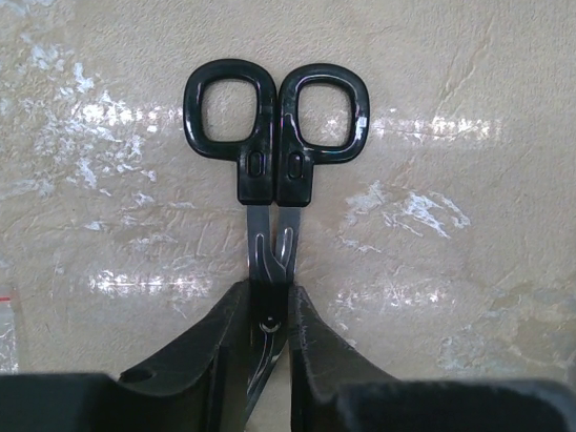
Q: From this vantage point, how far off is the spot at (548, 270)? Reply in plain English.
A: Around 15.1 centimeters.
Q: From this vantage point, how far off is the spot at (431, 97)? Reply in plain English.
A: Around 14.1 centimeters.
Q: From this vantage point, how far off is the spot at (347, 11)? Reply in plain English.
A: Around 13.6 centimeters.
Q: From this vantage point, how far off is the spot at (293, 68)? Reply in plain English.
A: Around 13.9 centimeters.
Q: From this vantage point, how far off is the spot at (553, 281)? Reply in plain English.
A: Around 15.2 centimeters.
